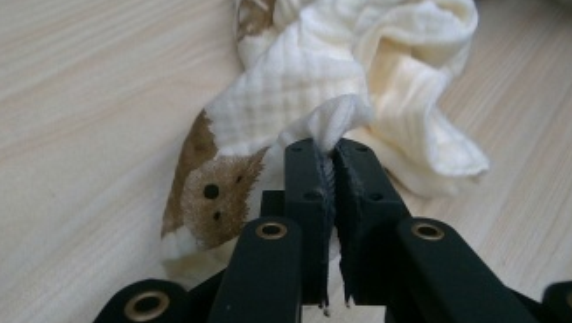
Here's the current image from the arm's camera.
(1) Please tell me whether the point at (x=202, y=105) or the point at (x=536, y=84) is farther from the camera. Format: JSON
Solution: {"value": "point at (x=536, y=84)"}
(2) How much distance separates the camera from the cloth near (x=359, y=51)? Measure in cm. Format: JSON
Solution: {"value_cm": 15.5}
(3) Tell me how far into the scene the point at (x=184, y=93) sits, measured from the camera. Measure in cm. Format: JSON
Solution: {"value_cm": 17.3}
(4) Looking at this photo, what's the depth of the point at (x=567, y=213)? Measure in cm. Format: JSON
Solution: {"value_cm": 17.5}
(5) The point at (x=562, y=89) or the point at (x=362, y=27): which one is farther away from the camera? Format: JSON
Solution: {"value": "point at (x=562, y=89)"}
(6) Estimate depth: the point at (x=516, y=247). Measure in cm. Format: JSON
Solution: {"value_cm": 16.3}
